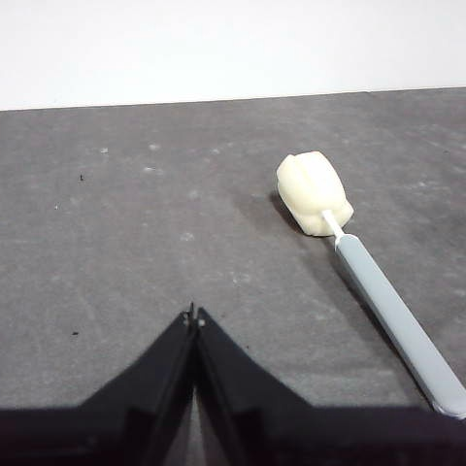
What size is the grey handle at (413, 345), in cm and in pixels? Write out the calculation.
Actual span ~ 14.6 cm
Opposite edges: (338, 239), (463, 417)
Span in the image = sqrt((463 - 338)**2 + (417 - 239)**2) = 218 px
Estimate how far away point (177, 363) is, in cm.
9.7
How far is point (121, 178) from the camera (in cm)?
49.9
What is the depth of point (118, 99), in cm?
72.2
